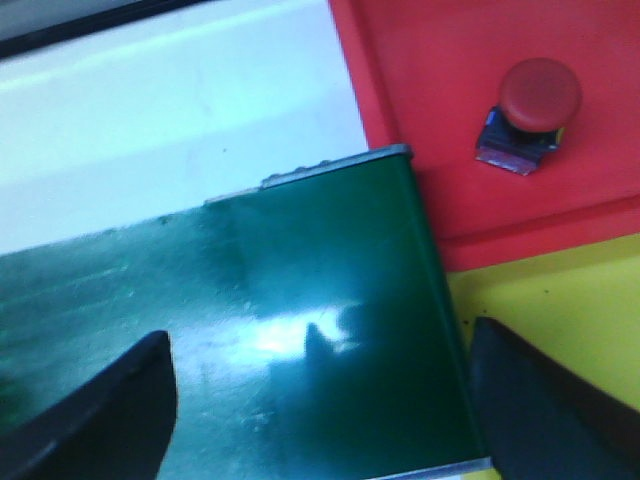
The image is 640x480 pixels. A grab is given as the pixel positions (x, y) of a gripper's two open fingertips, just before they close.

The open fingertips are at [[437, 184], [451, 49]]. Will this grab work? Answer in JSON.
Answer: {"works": false, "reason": "misses"}

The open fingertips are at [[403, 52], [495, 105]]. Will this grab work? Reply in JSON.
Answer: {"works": false, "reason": "finger_hits_object"}

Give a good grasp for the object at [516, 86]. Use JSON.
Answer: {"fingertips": [[475, 89], [574, 146]]}

